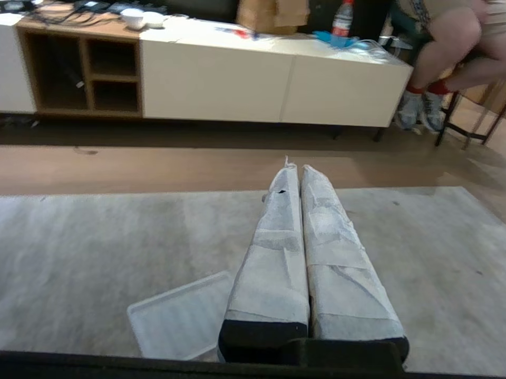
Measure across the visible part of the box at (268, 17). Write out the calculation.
Actual span: about 32.3 cm
Endpoints: (237, 17), (307, 17)
Apparent span = 307 - 237 = 70 px
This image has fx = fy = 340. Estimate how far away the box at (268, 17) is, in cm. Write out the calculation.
Distance = focal length * actual span / apparent span = 340 * 32.3 / 70 = 156.9 cm
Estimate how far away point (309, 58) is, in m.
1.374
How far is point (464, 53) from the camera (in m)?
1.336
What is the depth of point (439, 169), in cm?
169.3
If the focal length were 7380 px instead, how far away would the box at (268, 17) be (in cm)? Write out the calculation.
Distance = focal length * actual span / apparent span = 7380 * 32.3 / 70 = 3405.3 cm
